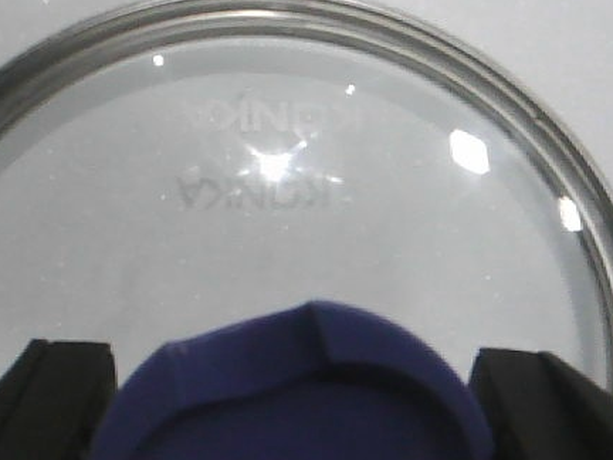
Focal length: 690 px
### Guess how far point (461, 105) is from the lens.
Point (461, 105) sits about 16.6 centimeters away.

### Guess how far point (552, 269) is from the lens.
Point (552, 269) sits about 17.0 centimeters away.

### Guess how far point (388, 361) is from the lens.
Point (388, 361) sits about 8.9 centimeters away.

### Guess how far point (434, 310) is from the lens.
Point (434, 310) sits about 16.9 centimeters away.

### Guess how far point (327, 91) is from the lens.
Point (327, 91) sits about 16.2 centimeters away.

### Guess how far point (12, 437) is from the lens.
Point (12, 437) sits about 8.4 centimeters away.

